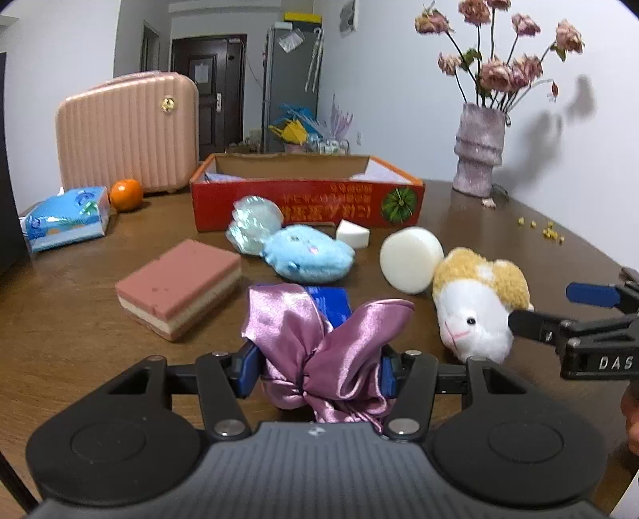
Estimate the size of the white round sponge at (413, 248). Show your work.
Actual size ≈ 6.5 cm
Edges: (394, 287), (424, 228)
Size in pixels = sqrt((424 - 394)^2 + (287 - 228)^2) = 66 px
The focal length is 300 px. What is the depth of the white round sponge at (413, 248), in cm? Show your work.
Distance = focal length * actual size / size in pixels = 300 * 6.5 / 66 = 29.5 cm
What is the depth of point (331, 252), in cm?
28.2
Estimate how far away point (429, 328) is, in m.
0.246
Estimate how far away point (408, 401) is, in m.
0.072
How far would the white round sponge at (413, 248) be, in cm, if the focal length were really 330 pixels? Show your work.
Distance = focal length * actual size / size in pixels = 330 * 6.5 / 66 = 32.5 cm
